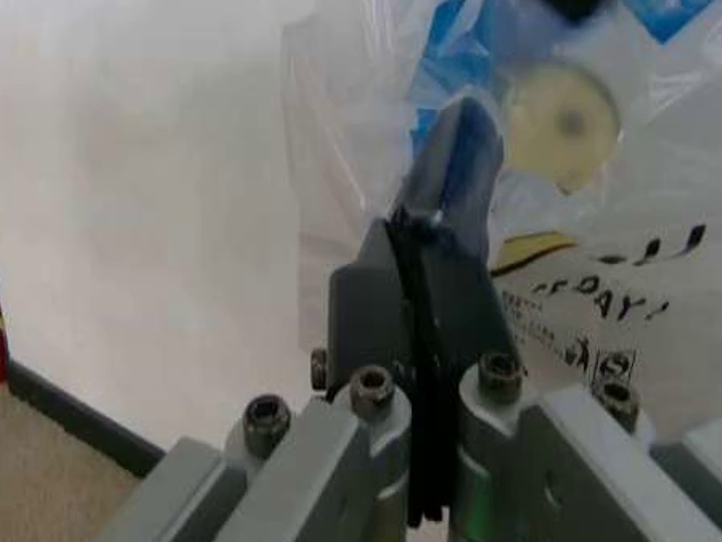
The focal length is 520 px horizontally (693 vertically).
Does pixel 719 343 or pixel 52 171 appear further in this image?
pixel 52 171

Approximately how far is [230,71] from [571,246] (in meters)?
0.315

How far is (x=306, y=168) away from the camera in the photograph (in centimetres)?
44.8

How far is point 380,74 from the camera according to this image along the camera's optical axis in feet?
1.249

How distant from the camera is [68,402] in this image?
0.768m

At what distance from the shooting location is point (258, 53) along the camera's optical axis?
45.2 cm

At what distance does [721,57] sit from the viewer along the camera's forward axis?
0.964ft

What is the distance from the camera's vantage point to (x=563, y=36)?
32.0 cm

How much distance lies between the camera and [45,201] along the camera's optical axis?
677 mm

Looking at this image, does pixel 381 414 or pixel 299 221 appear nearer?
pixel 381 414

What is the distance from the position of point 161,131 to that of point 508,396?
519 millimetres

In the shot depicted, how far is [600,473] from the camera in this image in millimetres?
66

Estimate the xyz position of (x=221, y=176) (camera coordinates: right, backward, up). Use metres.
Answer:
(-0.139, -0.508, 0.071)

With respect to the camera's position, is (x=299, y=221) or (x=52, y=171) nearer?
(x=299, y=221)

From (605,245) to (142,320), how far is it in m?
0.519

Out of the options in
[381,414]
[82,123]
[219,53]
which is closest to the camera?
[381,414]

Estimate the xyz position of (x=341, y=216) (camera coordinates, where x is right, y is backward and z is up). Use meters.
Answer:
(-0.017, -0.430, 0.034)

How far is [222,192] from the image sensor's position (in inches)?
20.15

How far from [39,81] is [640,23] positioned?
654mm

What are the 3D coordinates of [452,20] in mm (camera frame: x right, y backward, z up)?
(61, -344, 126)

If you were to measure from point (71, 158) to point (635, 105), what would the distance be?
0.610 m

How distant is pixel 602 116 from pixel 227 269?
36.5cm

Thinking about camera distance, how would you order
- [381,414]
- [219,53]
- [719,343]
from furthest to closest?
[219,53], [719,343], [381,414]
